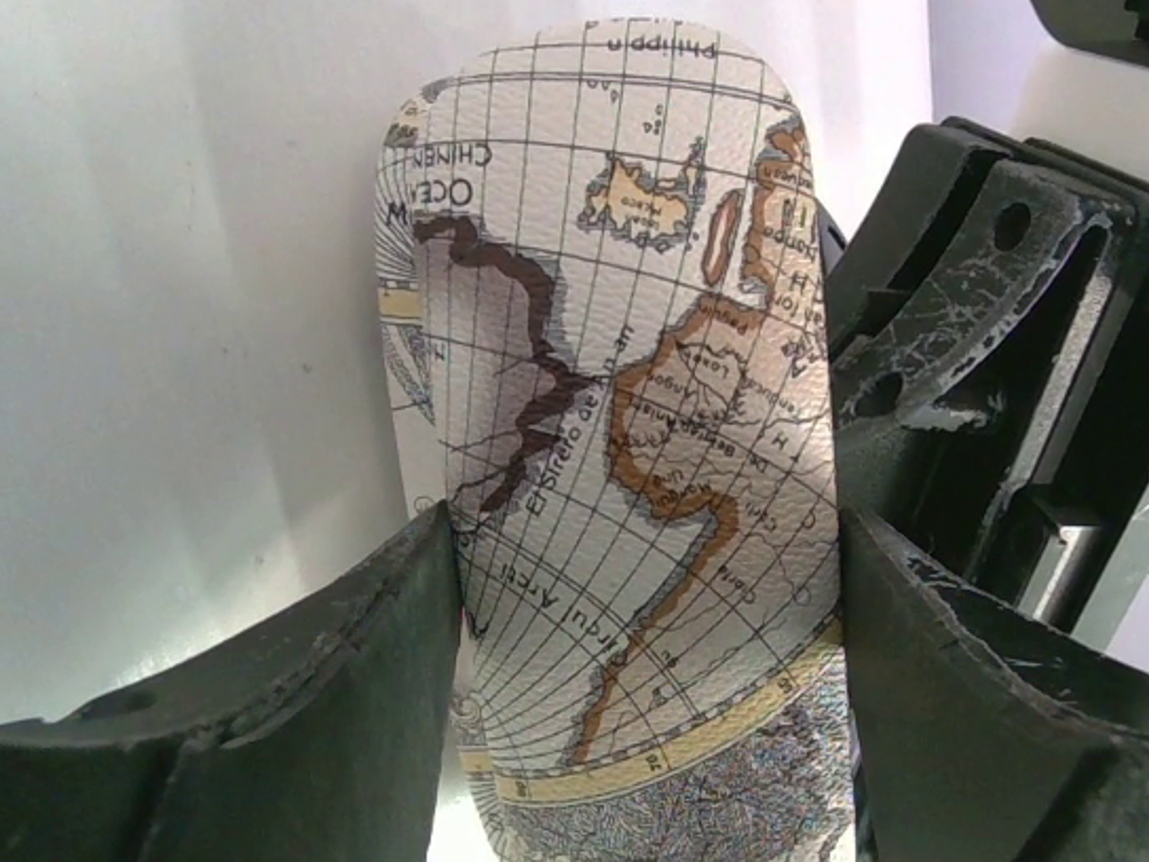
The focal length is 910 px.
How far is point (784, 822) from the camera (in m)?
0.142
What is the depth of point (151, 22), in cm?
13.0
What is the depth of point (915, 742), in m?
0.104
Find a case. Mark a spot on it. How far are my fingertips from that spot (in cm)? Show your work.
Where the fingertips would meet: at (653, 530), depth ≈ 14.9 cm
Case: at (607, 292), depth ≈ 12.4 cm
Forward = object depth - fingertip depth = 12.4 - 14.9 = -2.5 cm
Right of the fingertips ≈ -0.6 cm
Down from the fingertips ≈ -3.5 cm
Total distance = sqrt(forward^2 + right^2 + down^2) = sqrt((-2.5)^2 + (-0.6)^2 + (-3.5)^2) = 4.3 cm
